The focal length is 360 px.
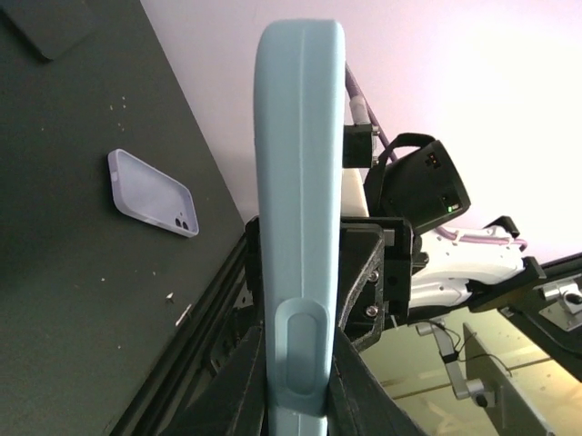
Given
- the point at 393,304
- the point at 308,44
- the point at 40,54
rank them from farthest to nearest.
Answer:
the point at 40,54
the point at 393,304
the point at 308,44

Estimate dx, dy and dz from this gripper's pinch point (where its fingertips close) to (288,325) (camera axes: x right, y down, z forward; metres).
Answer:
(-0.001, -0.015, -0.033)

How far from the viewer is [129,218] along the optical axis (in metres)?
0.38

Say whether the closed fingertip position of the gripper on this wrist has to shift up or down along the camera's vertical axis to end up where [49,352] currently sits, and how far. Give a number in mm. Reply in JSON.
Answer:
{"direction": "down", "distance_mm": 59}

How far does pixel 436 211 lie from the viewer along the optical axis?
0.26m

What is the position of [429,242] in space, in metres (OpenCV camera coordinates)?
(0.140, 0.022, 0.363)

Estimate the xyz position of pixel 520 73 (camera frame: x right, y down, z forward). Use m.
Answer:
(0.420, -0.272, 0.650)

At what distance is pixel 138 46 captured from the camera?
54.6cm

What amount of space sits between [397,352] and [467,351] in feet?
8.45

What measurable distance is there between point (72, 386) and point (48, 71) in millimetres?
288

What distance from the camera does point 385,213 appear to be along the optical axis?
27.1 centimetres

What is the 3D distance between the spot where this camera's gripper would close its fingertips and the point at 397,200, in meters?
0.19

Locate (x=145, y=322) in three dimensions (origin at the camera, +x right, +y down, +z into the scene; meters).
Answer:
(-0.145, 0.100, 0.351)

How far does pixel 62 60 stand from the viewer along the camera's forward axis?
1.197 ft

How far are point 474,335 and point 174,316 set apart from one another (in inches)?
33.41

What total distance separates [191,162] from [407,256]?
45.7cm

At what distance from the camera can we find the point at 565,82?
25.54 inches

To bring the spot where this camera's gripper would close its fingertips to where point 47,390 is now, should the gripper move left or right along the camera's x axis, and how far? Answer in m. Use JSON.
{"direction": "left", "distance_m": 0.164}

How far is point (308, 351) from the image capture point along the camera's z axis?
2.53 inches

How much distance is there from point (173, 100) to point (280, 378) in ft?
2.02

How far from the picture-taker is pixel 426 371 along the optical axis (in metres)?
3.31

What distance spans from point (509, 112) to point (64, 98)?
722 mm

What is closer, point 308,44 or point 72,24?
point 308,44

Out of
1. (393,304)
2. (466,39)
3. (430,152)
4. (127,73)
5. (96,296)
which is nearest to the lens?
(393,304)

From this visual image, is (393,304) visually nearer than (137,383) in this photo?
Yes

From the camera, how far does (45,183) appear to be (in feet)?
0.96
